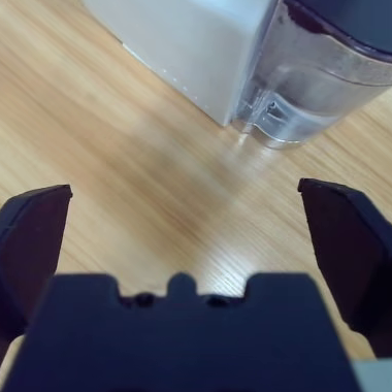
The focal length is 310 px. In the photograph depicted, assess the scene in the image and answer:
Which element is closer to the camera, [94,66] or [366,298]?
[366,298]

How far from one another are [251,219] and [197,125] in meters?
0.10

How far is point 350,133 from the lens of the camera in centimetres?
28.3

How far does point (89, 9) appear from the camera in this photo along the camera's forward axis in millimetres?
280

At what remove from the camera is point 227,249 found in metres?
0.28

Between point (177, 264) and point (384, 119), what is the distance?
0.23 m

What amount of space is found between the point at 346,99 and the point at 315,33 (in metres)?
0.05

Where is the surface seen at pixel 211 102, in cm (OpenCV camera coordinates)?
(1.3, -7.5, 24.9)

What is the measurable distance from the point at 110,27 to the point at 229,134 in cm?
14.5

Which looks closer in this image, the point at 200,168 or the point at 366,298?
the point at 366,298

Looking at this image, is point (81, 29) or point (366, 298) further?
point (81, 29)

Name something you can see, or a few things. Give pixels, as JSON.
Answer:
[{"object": "water tank", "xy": [358, 44]}]

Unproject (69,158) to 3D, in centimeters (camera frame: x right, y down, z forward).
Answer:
(-11.9, -3.5, 28.3)

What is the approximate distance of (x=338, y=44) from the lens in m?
0.12

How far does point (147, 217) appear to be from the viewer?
10.94 inches

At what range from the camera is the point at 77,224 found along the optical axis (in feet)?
0.91

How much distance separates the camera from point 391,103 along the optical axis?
0.28 metres

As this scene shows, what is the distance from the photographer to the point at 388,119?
28.4cm
